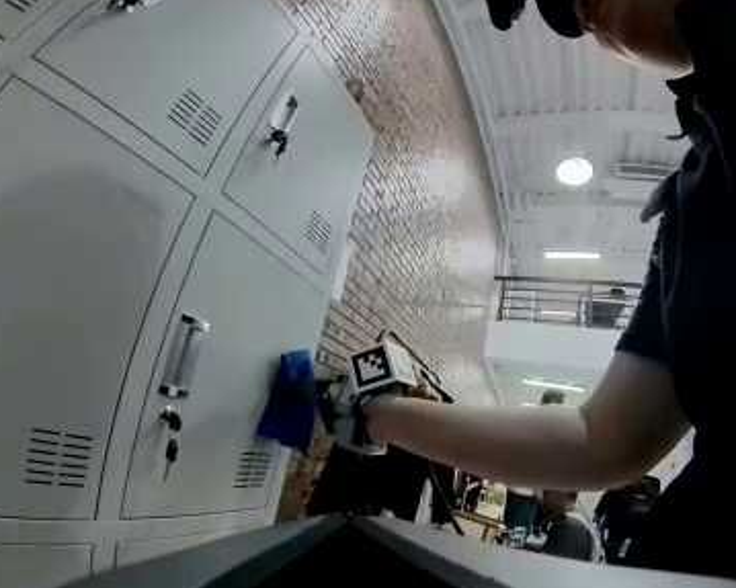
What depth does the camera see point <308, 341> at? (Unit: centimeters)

56.9 cm

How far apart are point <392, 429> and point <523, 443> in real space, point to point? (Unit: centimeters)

17.2 cm

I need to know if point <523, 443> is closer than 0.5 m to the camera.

yes

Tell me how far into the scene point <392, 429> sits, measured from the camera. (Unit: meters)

0.394 m

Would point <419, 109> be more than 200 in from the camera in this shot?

no

